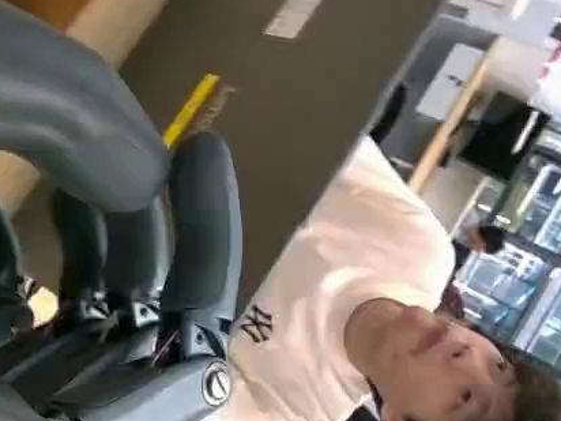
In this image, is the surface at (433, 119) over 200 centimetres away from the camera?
Yes
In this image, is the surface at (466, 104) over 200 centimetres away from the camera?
Yes
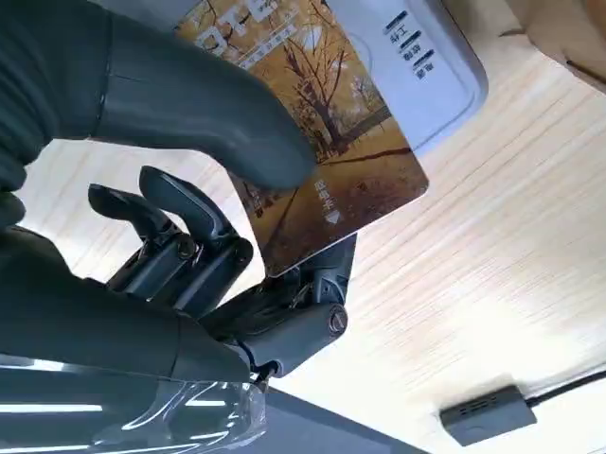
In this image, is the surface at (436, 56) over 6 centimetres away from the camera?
Yes
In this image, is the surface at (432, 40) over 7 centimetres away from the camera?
Yes
